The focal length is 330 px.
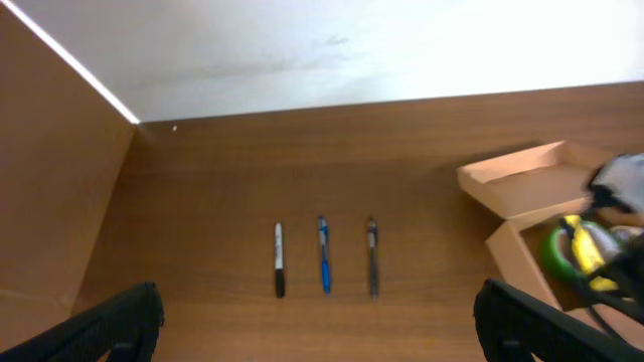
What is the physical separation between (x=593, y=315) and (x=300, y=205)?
493 millimetres

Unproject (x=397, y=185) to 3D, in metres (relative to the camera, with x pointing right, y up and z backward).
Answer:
(0.143, -0.008, -0.628)

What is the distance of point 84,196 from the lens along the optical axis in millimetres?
647

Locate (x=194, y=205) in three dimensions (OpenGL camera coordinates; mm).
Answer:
(-266, -50, -674)

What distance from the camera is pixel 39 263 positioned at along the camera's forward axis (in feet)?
1.825

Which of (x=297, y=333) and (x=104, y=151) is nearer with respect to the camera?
(x=297, y=333)

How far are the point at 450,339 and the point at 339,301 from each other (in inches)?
7.03

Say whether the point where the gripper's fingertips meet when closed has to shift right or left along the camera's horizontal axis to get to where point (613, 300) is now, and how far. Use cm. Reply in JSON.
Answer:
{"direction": "right", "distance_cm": 26.5}

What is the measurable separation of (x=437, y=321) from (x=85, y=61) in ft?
2.642

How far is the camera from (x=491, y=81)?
672 mm

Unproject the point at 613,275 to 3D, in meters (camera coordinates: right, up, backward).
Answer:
(0.241, -0.078, -0.269)

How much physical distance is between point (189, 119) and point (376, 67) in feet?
1.510

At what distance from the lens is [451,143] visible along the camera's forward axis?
2.148 feet

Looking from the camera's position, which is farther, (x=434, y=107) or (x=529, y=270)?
(x=434, y=107)

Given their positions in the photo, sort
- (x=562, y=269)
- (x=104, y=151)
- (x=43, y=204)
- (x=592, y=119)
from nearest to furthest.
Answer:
1. (x=562, y=269)
2. (x=43, y=204)
3. (x=592, y=119)
4. (x=104, y=151)

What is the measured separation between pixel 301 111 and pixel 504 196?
17.78 inches

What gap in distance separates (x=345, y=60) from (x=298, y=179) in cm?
25.0

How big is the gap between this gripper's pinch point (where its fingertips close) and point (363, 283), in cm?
48.2

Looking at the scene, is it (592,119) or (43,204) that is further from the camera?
(592,119)

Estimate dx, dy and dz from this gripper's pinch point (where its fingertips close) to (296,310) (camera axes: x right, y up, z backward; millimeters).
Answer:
(-44, -183, -453)

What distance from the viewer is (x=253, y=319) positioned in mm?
551

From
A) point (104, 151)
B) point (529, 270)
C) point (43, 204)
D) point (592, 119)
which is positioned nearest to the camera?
point (529, 270)

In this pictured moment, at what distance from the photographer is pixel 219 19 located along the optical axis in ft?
1.821

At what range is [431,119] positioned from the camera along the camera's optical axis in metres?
0.689

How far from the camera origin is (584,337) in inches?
2.36

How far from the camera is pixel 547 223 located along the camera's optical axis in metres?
0.537

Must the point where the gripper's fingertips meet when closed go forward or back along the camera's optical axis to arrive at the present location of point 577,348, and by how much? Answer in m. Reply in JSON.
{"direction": "back", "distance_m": 0.036}
